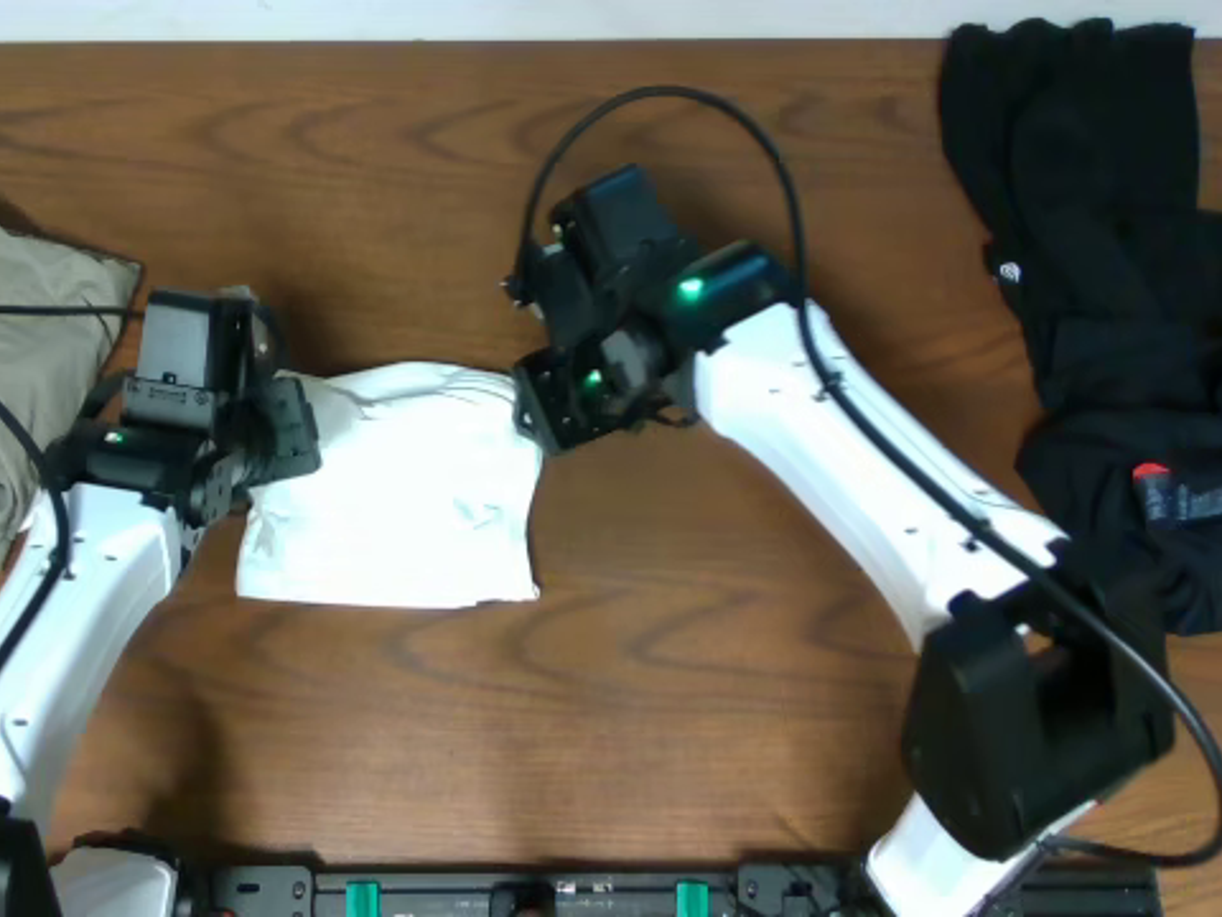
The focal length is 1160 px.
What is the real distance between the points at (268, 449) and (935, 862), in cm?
44.3
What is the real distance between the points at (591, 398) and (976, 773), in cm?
33.6
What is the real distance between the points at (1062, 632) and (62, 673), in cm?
42.6
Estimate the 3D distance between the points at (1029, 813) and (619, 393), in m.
0.327
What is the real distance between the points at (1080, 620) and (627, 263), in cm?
28.4
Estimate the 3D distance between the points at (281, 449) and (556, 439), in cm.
17.7
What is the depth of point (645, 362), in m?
0.593
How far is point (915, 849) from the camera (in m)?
0.612
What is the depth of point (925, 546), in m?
0.469
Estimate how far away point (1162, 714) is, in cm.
46.8
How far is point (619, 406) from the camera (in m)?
0.716
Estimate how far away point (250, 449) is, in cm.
70.3
